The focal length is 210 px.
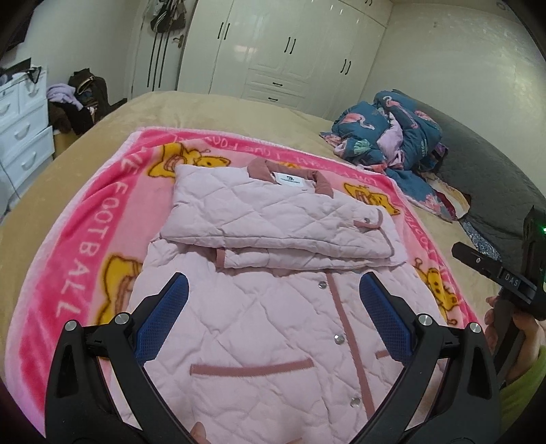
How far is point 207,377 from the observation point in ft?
0.55

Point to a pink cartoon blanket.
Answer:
[78, 239]

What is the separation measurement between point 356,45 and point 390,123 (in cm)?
193.8

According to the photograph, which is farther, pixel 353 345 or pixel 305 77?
pixel 305 77

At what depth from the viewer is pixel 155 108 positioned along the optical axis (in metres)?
0.85

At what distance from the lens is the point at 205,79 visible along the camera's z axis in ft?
6.44

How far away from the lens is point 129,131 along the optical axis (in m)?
0.59

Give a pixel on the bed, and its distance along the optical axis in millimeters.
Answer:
[204, 112], 954 millimeters

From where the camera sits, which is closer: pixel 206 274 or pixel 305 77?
pixel 206 274

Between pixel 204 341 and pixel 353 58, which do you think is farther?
pixel 353 58

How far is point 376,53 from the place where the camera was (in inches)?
77.34

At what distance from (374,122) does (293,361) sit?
1.19 metres

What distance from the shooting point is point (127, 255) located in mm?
271

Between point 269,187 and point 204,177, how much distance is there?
0.413ft

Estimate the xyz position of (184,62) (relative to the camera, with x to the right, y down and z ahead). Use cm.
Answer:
(-100.4, -175.4, 174.7)

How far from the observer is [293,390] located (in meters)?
0.17

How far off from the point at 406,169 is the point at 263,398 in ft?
3.94

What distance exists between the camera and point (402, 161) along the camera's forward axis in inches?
38.17

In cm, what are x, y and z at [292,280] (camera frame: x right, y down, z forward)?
(3.0, 9.6, 31.3)
